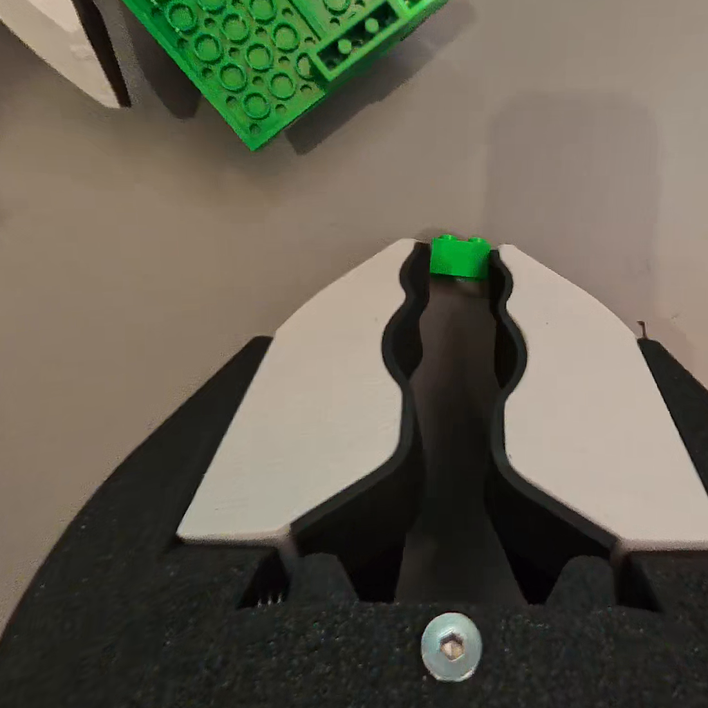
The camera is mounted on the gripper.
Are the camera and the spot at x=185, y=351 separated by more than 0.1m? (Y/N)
Y
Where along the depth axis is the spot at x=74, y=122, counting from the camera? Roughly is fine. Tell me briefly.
Its depth is about 0.17m.
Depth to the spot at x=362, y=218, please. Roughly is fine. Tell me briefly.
I'd say 0.15m.
